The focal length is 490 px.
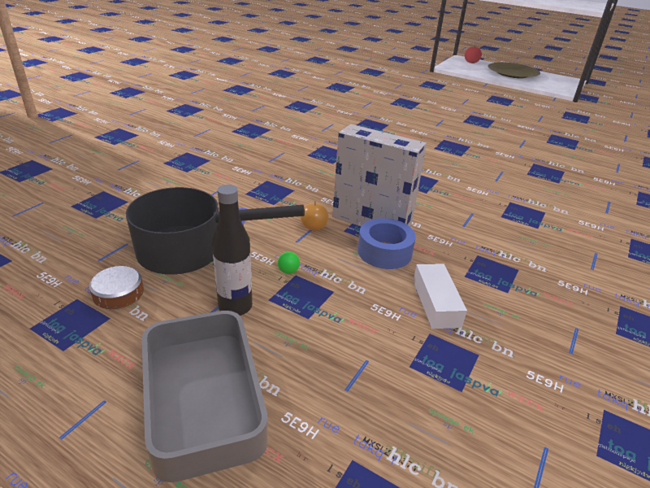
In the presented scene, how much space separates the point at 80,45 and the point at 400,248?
77.64 inches

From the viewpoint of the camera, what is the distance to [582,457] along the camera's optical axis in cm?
65.9

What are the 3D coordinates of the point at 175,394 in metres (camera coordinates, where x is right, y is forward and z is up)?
(-0.213, 0.702, -0.216)

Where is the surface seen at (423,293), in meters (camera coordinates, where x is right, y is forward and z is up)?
(0.178, 0.886, -0.089)

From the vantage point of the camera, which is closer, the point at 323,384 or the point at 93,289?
the point at 323,384

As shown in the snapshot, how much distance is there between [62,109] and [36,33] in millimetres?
1073

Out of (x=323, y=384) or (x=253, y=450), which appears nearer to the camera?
(x=253, y=450)

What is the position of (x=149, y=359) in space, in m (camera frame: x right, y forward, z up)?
(-0.253, 0.705, -0.166)

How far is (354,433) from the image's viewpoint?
670 millimetres

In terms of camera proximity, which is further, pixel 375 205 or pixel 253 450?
pixel 375 205

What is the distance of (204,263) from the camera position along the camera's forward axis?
0.946 metres

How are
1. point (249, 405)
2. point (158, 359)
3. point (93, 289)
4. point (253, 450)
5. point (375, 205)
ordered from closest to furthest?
point (253, 450), point (249, 405), point (158, 359), point (93, 289), point (375, 205)

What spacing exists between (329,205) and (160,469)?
2.339 ft

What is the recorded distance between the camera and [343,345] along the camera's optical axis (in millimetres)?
802

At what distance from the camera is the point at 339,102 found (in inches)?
69.45

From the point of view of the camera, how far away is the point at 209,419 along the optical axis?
0.672 metres

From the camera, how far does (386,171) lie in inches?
39.24

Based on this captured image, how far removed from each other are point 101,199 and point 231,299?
1.681 feet

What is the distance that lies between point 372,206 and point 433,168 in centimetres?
38.4

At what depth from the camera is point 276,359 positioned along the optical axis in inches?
30.27

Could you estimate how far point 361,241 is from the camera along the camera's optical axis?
98.4 cm

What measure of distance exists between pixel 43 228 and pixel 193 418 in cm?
60.5

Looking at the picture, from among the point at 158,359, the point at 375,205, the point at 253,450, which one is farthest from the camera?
the point at 375,205
